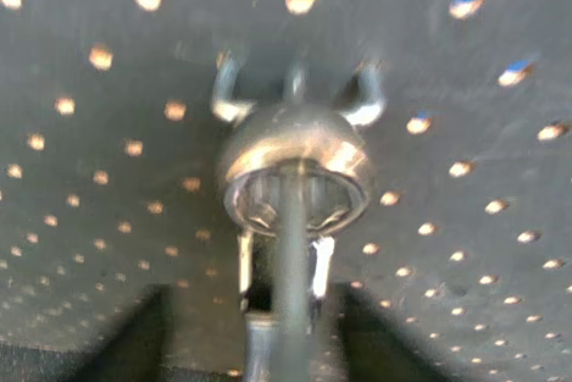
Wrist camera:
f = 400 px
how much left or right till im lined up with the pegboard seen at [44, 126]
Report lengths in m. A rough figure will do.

left: 0.05 m

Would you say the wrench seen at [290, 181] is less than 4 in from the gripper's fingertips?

yes

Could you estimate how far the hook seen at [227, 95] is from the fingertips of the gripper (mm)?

53 mm

